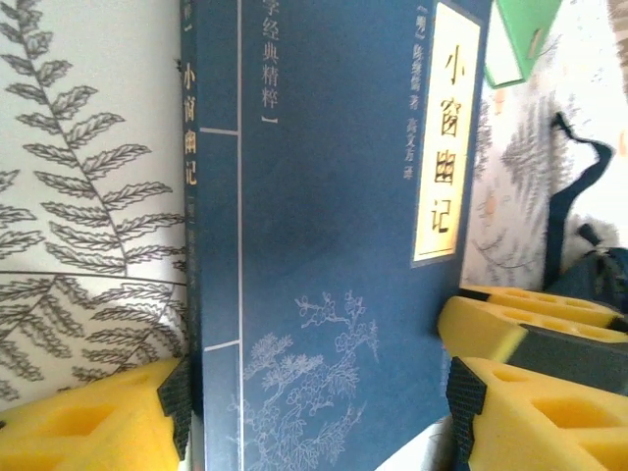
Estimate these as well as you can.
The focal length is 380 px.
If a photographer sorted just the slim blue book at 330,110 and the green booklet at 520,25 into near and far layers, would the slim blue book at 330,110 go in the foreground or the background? the foreground
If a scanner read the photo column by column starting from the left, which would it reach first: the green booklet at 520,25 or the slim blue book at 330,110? the slim blue book
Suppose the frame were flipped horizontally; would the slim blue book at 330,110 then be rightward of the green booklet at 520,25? yes
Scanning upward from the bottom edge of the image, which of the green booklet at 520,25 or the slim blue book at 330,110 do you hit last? the green booklet
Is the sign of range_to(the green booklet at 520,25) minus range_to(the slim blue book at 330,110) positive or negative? positive
